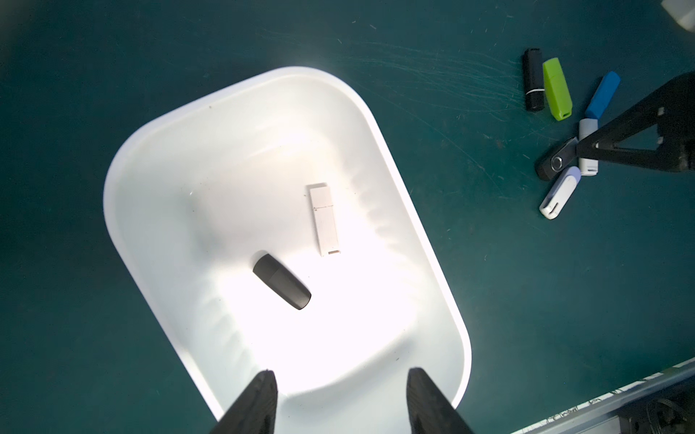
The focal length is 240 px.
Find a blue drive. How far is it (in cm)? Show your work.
Location: (611, 79)
Edge pixels: (591, 118), (615, 72)
Apparent span = sqrt((615 - 591)^2 + (118 - 72)^2) = 52 px
Real span: about 5.5 cm
Depth = focal length * real span / apparent span = 240 * 5.5 / 52 = 25.4 cm
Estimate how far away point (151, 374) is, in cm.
19.3
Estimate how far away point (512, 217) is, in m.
0.254
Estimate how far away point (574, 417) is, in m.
0.277
